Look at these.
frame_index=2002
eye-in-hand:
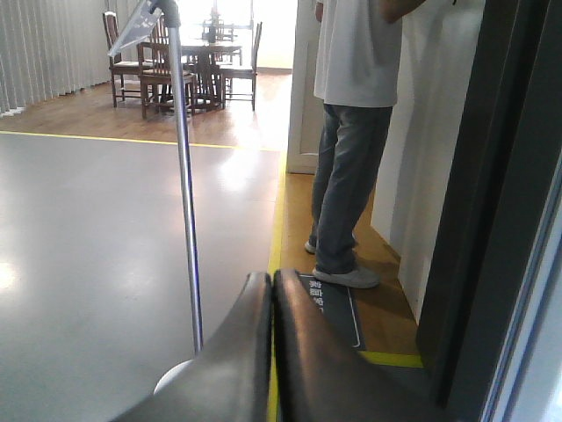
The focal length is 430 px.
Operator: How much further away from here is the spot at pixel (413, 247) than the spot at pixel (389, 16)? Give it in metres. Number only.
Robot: 0.33
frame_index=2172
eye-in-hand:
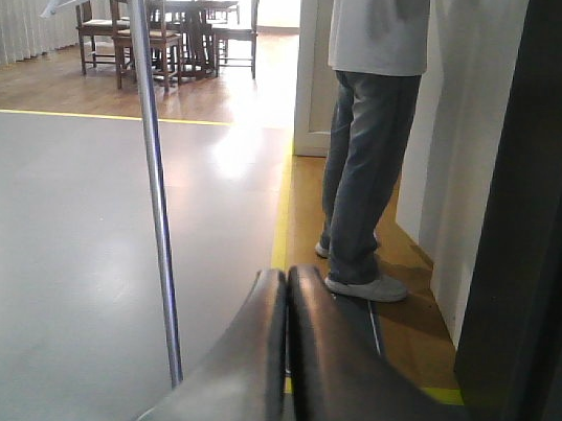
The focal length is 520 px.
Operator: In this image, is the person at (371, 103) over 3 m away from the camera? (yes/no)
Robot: no
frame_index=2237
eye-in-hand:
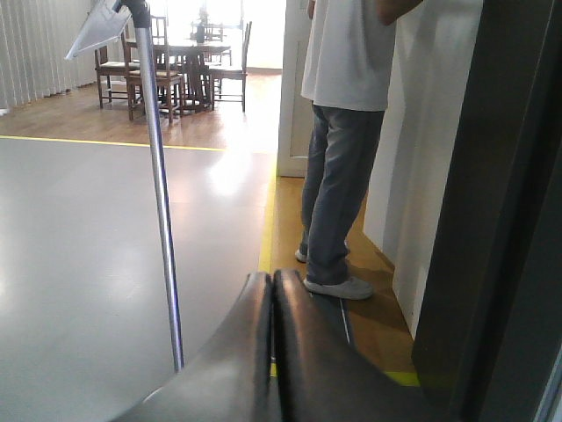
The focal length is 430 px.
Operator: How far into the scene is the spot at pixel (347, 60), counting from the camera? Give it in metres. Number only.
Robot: 1.38
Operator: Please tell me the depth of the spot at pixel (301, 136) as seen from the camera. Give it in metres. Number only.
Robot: 2.82
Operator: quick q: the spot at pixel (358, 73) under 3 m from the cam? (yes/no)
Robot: yes
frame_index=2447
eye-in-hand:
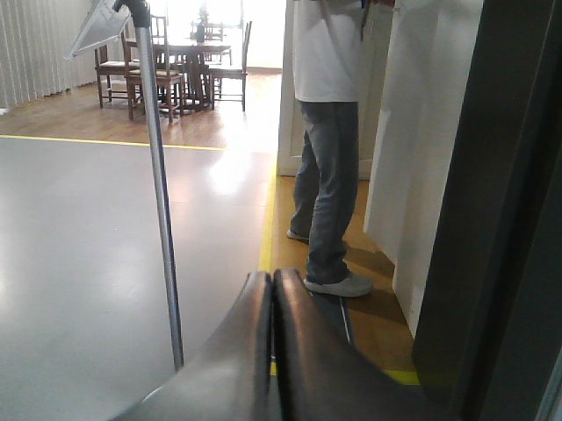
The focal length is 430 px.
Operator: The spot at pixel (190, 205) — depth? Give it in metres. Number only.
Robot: 2.52
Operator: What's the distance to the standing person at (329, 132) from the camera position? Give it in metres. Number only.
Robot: 1.49
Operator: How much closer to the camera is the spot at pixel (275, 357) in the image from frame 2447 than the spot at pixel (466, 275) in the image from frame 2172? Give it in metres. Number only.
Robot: 1.37
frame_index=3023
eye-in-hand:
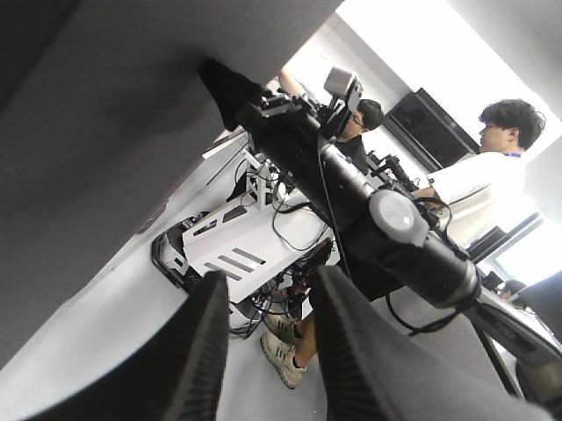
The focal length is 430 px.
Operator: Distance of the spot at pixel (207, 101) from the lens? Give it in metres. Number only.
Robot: 0.53
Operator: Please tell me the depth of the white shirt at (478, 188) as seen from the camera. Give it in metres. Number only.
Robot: 1.59
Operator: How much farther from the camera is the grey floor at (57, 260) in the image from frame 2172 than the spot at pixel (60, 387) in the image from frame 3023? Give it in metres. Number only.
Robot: 0.63
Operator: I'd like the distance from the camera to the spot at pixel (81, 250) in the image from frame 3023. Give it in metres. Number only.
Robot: 0.51
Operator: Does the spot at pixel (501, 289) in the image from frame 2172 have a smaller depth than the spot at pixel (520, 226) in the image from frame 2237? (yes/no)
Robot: no
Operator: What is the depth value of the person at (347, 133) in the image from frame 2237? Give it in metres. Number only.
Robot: 1.48
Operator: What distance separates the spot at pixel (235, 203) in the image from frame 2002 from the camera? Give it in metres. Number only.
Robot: 2.60
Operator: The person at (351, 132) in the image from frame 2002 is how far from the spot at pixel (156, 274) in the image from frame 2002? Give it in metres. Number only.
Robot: 1.01
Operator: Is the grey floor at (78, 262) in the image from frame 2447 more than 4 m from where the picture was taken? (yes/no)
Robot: no
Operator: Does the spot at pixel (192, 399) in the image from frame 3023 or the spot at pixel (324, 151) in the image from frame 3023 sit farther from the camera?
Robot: spot at pixel (324, 151) in the image from frame 3023
